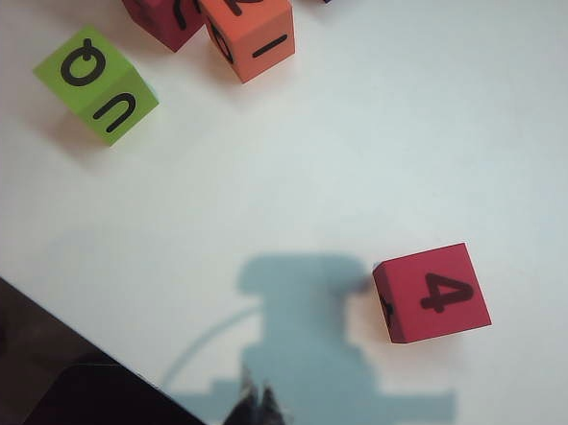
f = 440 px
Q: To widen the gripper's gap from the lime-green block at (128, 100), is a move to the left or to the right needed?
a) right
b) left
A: a
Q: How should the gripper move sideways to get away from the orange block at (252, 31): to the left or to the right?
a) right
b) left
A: a
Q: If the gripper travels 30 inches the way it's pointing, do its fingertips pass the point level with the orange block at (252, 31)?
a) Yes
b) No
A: a
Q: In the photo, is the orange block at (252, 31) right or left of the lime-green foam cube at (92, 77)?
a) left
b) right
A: b
